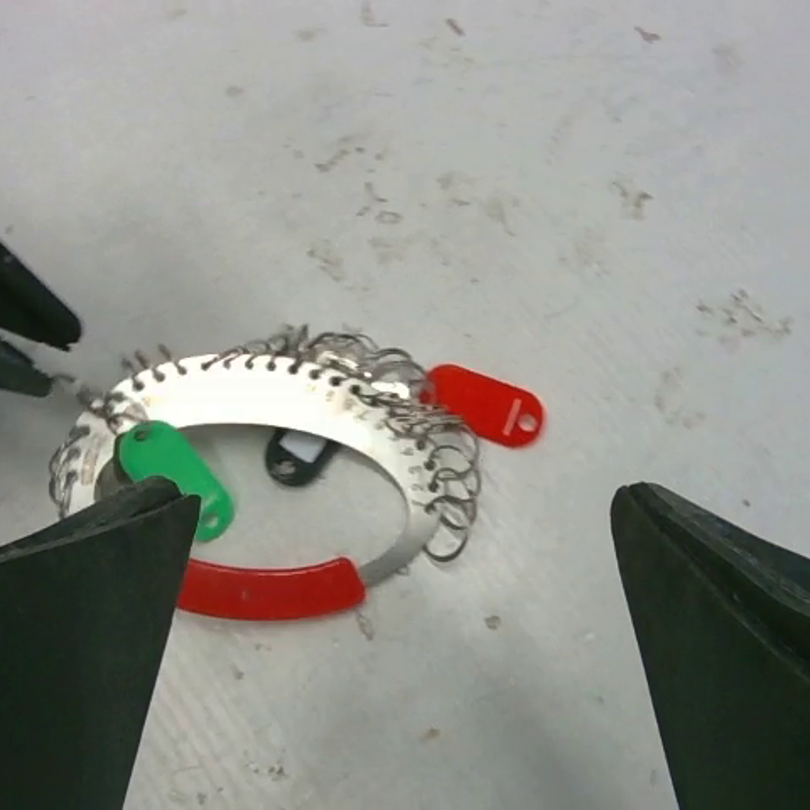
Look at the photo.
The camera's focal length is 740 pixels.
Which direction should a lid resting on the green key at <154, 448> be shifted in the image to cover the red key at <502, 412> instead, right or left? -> Right
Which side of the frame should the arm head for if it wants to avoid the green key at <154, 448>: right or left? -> Right
